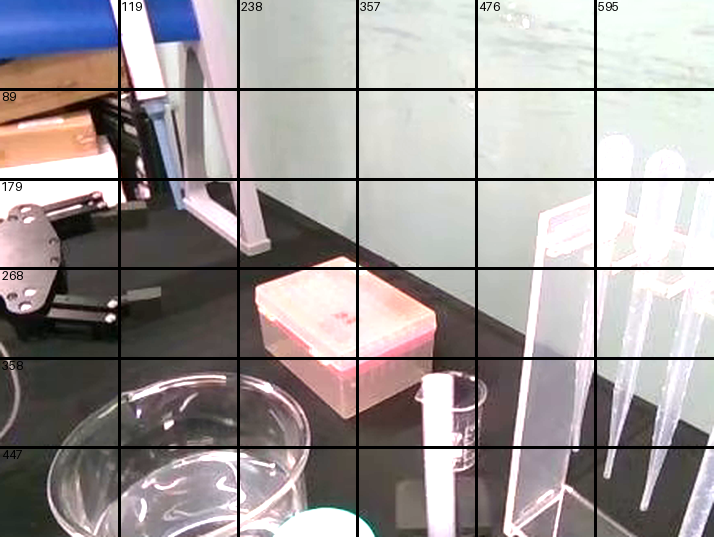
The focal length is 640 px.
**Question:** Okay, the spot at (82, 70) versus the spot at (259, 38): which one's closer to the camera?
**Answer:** spot at (259, 38)

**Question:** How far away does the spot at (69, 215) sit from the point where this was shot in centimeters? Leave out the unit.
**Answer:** 40.8

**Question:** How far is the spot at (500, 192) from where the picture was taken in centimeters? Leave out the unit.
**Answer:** 86.1

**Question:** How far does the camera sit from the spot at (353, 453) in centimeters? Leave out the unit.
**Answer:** 40.6

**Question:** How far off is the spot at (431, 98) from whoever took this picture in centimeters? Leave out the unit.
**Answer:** 91.6

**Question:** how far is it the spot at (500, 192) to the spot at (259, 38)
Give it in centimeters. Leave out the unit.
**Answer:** 66.7

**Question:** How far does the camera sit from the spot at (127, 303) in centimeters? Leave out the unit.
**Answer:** 37.1

